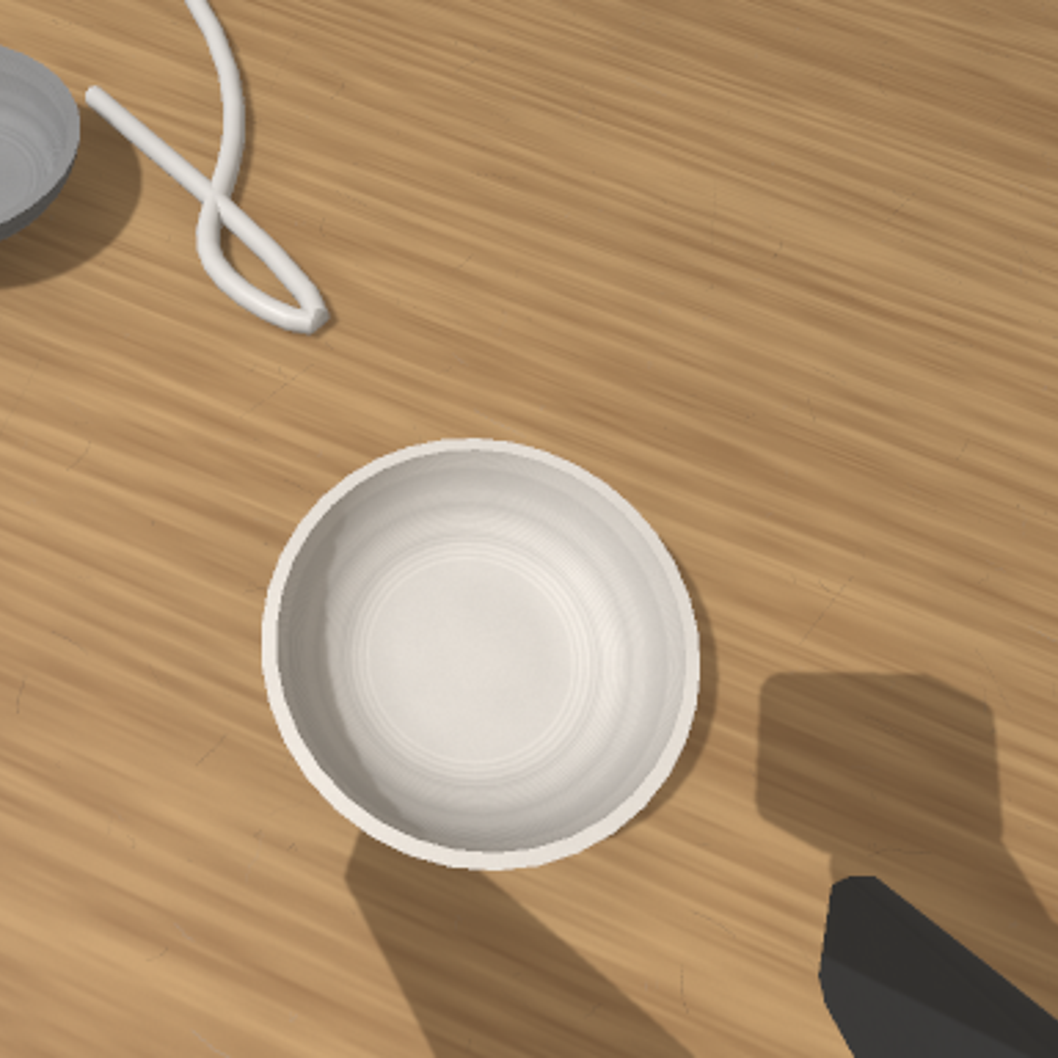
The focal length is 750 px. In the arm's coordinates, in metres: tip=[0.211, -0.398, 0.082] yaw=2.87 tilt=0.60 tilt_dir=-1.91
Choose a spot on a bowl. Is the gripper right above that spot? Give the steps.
Bowl: pixel (480, 654)
Going straight down, the gripper lands at: (383, 895)
Gap right in the image ≈ 0.021 m
Gap up in the image ≈ 0.052 m
Image right, in the arm's axes = (cos(yaw), sin(yaw)) = (cos(2.87), sin(2.87)) = (-0.963, 0.268)
Image up, in the arm's axes = (-sin(yaw), cos(yaw)) = (-0.268, -0.963)
Move = gap right × image right + gap up × image up = 0.021 × (-0.963, 0.268) + 0.052 × (-0.268, -0.963) = (-0.034, -0.044) m
New position = tip + move = (0.211, -0.398) + (-0.034, -0.044) = (0.177, -0.442) m
Length of the move = √((-0.034)² + (-0.044)²) = 0.056 m
Lined up (within 0.02 m)? 0.056 ≥ 0.02, so no
